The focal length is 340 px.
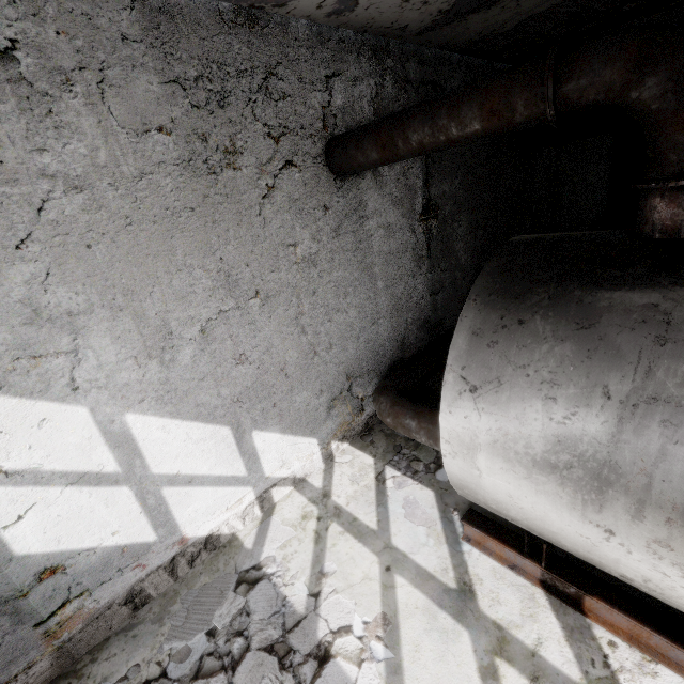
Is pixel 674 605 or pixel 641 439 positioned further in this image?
pixel 674 605

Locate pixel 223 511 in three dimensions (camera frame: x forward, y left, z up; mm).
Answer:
(5207, 1798, -2579)

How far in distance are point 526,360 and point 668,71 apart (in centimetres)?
243

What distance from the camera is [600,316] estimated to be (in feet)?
9.06

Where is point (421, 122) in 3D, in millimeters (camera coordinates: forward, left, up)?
(4090, -952, 2626)

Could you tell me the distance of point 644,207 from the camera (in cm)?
306

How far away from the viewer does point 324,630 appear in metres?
3.98

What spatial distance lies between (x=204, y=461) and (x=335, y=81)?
6023mm

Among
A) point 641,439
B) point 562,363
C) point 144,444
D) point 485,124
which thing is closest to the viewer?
point 641,439

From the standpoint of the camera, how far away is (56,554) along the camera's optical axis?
383cm

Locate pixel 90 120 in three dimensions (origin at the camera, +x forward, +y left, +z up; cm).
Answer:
(342, 252, 222)

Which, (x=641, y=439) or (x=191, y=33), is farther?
(x=191, y=33)

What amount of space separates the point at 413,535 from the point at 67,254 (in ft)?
17.9

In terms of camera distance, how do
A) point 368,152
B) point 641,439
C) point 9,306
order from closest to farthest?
point 641,439
point 9,306
point 368,152

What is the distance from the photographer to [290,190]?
5.07 m

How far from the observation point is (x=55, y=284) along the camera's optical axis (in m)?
3.45

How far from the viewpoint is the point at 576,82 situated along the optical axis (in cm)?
300

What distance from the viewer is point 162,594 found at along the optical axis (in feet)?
15.5

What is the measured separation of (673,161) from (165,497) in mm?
6416

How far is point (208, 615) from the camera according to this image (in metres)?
4.36

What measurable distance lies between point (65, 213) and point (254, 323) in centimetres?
242

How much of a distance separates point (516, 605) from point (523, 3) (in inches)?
343

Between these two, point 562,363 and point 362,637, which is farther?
point 362,637
